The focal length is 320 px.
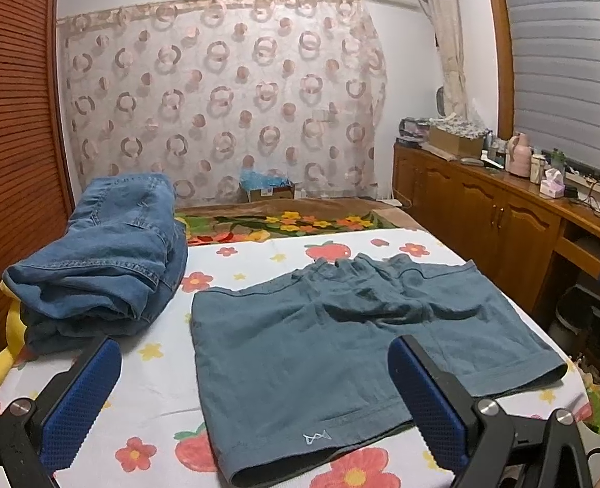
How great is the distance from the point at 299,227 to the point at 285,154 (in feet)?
3.033

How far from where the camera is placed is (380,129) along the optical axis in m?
2.170

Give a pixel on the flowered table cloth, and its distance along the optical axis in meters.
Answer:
(158,432), 0.217 meters

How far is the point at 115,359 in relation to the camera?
97 millimetres

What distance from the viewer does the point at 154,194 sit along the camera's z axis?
0.412 m

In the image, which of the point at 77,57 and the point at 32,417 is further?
the point at 77,57

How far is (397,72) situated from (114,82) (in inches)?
76.21

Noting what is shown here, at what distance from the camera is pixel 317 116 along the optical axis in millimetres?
2048

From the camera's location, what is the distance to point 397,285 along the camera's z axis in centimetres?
41.1

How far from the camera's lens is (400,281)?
0.419 metres

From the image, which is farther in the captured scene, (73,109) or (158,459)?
(73,109)

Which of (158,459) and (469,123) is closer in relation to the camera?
(158,459)

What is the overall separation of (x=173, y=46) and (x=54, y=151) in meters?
1.181

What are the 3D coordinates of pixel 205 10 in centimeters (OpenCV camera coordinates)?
(-53.9, -151.1, 160.7)

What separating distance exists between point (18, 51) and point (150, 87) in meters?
1.212

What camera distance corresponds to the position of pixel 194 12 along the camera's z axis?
159.6 cm

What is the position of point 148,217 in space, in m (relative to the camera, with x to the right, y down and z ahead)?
(-0.188, -0.035, 0.372)

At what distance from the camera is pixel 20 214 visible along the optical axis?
69.8 centimetres
